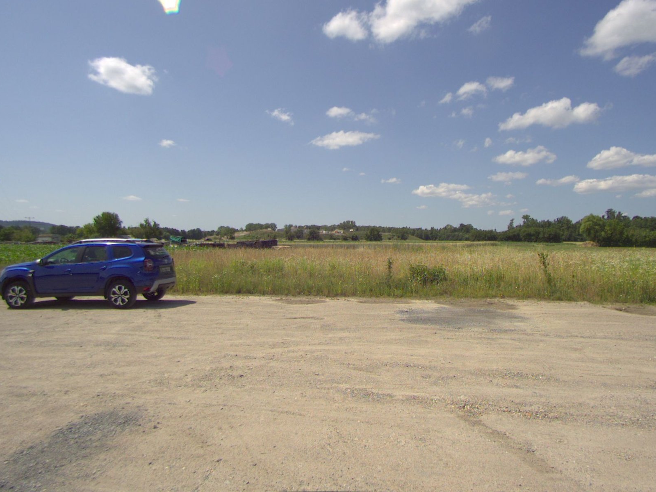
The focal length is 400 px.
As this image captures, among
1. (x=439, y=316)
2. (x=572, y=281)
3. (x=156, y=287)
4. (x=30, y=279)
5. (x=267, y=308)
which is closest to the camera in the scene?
(x=439, y=316)

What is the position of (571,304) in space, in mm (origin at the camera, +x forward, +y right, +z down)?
(10225, 6179, 1434)

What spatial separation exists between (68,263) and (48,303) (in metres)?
1.13

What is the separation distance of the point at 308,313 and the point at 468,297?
17.1ft

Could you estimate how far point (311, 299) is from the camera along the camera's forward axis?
429 inches

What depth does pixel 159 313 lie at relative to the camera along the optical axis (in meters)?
8.40

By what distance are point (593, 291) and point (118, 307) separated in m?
12.7

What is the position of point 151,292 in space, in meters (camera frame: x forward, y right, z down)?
(11.41, -5.00, 1.28)

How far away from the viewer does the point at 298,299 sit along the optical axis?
11.1 meters

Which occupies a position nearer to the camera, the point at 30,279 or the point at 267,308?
the point at 267,308

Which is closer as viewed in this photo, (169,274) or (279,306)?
(279,306)

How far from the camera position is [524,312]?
9.48m

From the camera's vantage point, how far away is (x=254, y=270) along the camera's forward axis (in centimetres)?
1414

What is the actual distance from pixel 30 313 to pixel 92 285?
149cm

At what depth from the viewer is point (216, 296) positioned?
37.4 feet

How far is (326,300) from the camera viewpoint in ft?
35.6

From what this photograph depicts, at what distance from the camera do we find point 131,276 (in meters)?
9.84

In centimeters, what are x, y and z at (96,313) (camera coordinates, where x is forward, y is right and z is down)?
(851, -488, 138)

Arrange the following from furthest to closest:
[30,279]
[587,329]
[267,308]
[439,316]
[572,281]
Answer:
[572,281], [30,279], [267,308], [439,316], [587,329]

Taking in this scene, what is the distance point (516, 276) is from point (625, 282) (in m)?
3.01

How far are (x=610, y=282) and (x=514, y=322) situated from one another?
19.7 ft

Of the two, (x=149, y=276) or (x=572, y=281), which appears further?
(x=572, y=281)

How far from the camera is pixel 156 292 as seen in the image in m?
11.5
